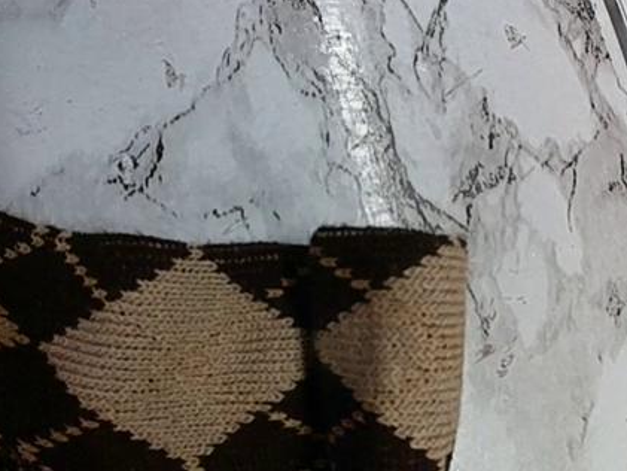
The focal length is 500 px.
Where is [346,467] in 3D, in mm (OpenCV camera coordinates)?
(5, 38, 77)

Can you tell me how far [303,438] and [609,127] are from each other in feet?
0.37

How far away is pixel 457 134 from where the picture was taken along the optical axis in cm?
10.8

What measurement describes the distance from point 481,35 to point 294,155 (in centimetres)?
5.8

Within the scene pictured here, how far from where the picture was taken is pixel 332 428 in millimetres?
80

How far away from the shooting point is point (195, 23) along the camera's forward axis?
0.10 m

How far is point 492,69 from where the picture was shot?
0.369 feet

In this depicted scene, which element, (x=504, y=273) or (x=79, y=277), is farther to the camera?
(x=504, y=273)

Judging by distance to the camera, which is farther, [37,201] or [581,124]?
[581,124]

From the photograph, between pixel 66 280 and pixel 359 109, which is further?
pixel 359 109

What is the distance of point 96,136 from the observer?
0.09 meters

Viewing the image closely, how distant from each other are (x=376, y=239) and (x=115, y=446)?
0.06 meters

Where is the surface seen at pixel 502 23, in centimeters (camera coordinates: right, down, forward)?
(4.7, -5.5, 11.5)

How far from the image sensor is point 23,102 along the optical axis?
8.8 cm

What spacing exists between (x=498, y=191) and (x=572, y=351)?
0.04 meters

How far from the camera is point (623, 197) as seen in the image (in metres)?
0.12

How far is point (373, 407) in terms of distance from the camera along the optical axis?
0.07 meters

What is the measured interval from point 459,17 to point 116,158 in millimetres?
85

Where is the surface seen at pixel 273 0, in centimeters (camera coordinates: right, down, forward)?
(-1.0, -5.1, 10.2)

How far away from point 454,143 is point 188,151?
57 millimetres

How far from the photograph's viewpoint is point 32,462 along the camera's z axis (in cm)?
7.3
